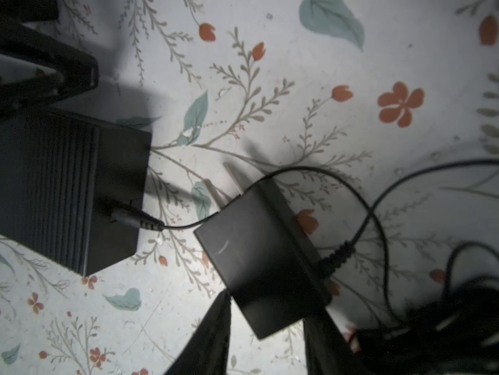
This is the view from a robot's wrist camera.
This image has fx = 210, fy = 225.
Query: Suppose the switch box @ column 43, row 181 gets flicked horizontally so it leaves the picture as soon as possible. Does it go left or right?
Result: left
Query: Imagine arms parked at each side of the frame. Which arm, right or left, would need to stretch more to reach the switch box @ column 43, row 181?
Result: right
